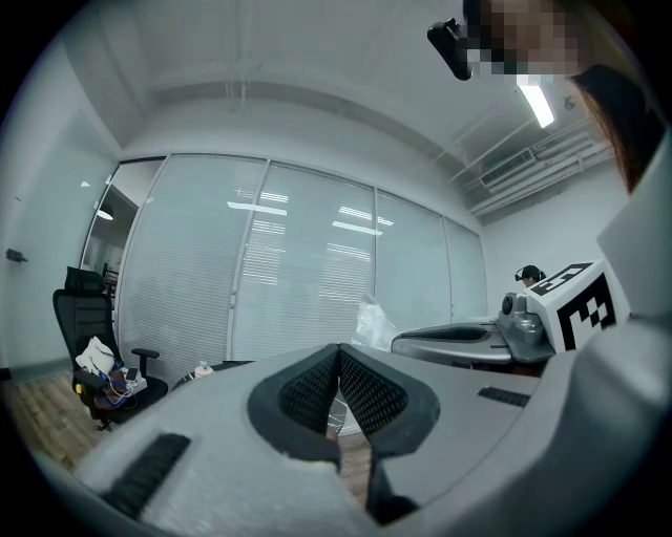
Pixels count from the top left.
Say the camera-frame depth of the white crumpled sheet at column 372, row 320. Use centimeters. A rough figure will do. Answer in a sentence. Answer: The depth of the white crumpled sheet at column 372, row 320 is 17 cm.
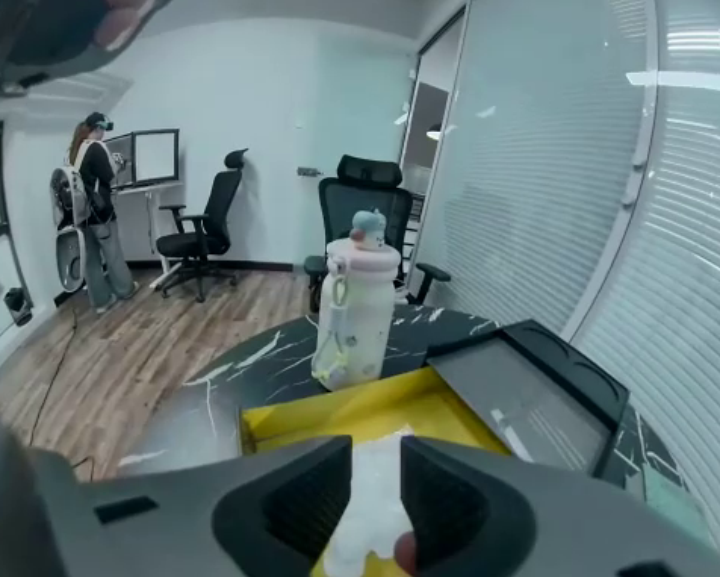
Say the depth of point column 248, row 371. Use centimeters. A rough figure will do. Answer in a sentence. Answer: The depth of point column 248, row 371 is 26 cm.
